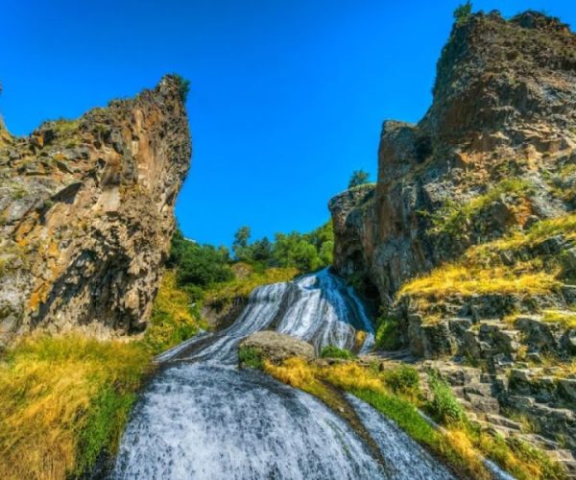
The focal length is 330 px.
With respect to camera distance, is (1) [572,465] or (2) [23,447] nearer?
(2) [23,447]

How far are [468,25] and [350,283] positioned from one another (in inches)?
974

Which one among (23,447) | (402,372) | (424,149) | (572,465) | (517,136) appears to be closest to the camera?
(23,447)

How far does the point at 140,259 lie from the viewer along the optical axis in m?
22.0

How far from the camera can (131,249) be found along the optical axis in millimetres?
20047

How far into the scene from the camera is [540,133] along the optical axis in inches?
794

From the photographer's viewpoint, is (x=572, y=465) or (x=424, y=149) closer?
(x=572, y=465)

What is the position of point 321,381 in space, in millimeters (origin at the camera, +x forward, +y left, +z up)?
(12242, -1242, -5310)

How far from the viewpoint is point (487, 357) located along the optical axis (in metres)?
11.0

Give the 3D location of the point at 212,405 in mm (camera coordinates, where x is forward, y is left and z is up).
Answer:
(8578, 1980, -4352)

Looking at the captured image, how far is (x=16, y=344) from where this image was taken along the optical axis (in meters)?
9.87

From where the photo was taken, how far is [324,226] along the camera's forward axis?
2645 inches

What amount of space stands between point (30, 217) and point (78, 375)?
27.7 feet

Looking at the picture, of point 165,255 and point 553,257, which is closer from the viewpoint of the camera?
point 553,257

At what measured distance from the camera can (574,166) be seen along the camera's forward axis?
1764 cm

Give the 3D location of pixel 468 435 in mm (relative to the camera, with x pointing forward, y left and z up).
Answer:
(8891, -4929, -5321)

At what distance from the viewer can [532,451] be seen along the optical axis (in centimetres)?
798

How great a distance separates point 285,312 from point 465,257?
14.6 metres

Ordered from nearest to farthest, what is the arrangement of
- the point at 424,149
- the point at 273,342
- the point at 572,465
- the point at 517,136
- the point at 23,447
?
the point at 23,447 → the point at 572,465 → the point at 273,342 → the point at 517,136 → the point at 424,149

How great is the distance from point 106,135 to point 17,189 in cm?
610

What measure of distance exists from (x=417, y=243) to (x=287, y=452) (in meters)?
17.9

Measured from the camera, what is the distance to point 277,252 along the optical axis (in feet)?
192

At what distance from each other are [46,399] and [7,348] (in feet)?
14.3
